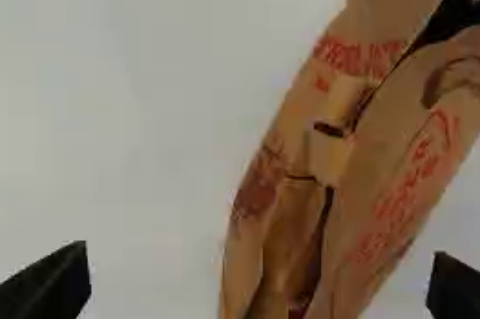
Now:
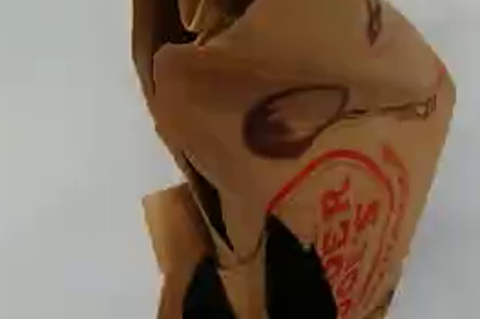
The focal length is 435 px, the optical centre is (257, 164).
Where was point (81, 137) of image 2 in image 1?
[79, 89]
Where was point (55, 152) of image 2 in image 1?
[53, 104]
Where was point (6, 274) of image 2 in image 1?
[2, 227]
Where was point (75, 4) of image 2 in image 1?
out of view
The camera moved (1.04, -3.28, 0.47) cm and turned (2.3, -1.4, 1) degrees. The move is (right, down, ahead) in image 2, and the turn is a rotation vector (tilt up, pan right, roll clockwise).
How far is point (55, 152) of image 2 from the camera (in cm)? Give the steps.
Same point in image 1: (53, 104)
Lens distortion: small
Corrected for the turn = (53, 104) rotated by (-2.3, 1.4, -1) degrees = (66, 126)
Disparity in y = 126 - 152 = -26 px
Pixels from centre = 126 - 164 = -38 px
Depth = (focal length * move down - pixels from centre * move ahead) / disparity = (435 * (-3.28) - (-38) * 0.47) / (-26) = (-1426.8 - (-17.86)) / (-26) = -1408.94 / (-26) = 54.2 cm
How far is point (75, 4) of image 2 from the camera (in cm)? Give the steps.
Same point in image 1: out of view, so can't triangulate
Depth: about 50.9 cm
